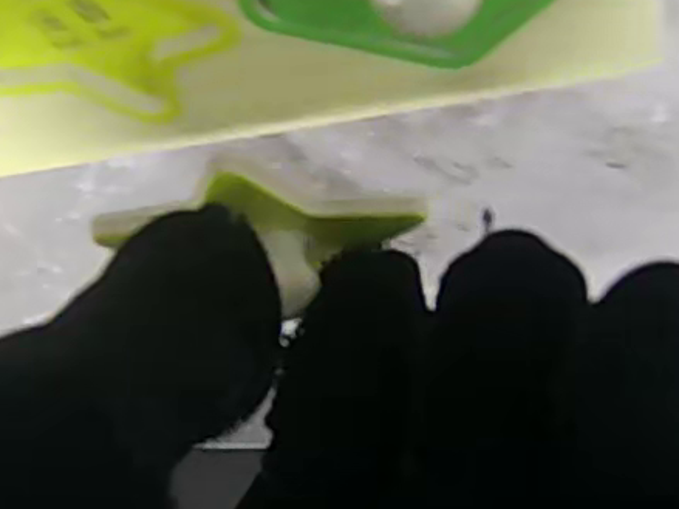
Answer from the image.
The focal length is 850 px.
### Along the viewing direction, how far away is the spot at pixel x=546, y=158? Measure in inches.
The camera is 6.5 inches from the spot at pixel x=546, y=158.

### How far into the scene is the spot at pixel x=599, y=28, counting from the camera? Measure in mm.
It's 120 millimeters away.

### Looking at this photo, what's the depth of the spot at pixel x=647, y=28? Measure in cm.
Depth: 11.9 centimeters.

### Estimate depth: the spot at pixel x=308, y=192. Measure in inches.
Roughly 7.3 inches from the viewpoint.

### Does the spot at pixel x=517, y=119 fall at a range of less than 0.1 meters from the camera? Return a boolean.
False

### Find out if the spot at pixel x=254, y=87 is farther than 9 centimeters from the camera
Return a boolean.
True

